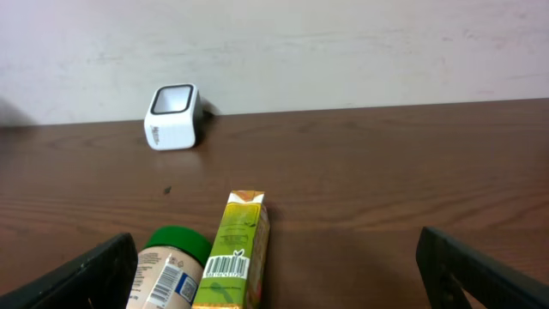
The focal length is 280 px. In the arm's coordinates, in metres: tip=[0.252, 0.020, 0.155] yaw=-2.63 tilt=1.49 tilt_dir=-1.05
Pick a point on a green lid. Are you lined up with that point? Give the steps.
Green lid: pixel (180, 237)
Spot straight below the gripper: below the image
Gap right in the image ≈ -0.089 m
Gap up in the image ≈ 0.106 m
Image right, in the arm's axes = (cos(yaw), sin(yaw)) = (cos(-2.63), sin(-2.63)) = (-0.872, -0.490)
Image up, in the arm's axes = (-sin(yaw), cos(yaw)) = (0.490, -0.872)
Move = gap right × image right + gap up × image up = -0.089 × (-0.872, -0.490) + 0.106 × (0.490, -0.872) = (0.130, -0.049) m
Goal = tip + move = (0.252, 0.020) + (0.130, -0.049) = (0.382, -0.029) m
Length of the move = √(0.130² + (-0.049)²) = 0.139 m
Lined up (within 0.02 m)? 0.139 ≥ 0.02, so no
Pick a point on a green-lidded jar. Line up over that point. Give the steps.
Green-lidded jar: pixel (174, 254)
Spot straight below the gripper: below the image
Gap right in the image ≈ -0.090 m
Gap up in the image ≈ 0.091 m
Image right, in the arm's axes = (cos(yaw), sin(yaw)) = (cos(-2.63), sin(-2.63)) = (-0.872, -0.490)
Image up, in the arm's axes = (-sin(yaw), cos(yaw)) = (0.490, -0.872)
Move = gap right × image right + gap up × image up = -0.090 × (-0.872, -0.490) + 0.091 × (0.490, -0.872) = (0.123, -0.035) m
Goal = tip + move = (0.252, 0.020) + (0.123, -0.035) = (0.375, -0.015) m
Length of the move = √(0.123² + (-0.035)²) = 0.128 m
Lined up to begin with (within 0.02 m)? 0.128 ≥ 0.02, so no
